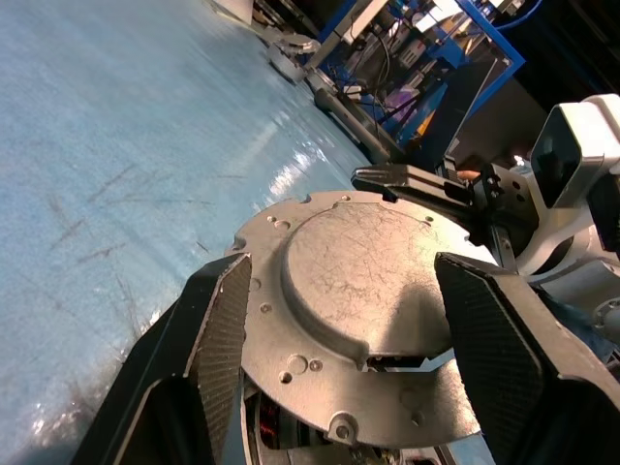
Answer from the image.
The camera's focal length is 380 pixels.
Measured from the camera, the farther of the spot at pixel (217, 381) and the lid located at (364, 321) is the lid located at (364, 321).
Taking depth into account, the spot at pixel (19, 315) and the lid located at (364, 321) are 0.093 metres apart.
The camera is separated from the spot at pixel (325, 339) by 0.098 metres.
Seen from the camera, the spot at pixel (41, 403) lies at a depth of 0.092 metres.
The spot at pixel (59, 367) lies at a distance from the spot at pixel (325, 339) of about 0.071 metres.
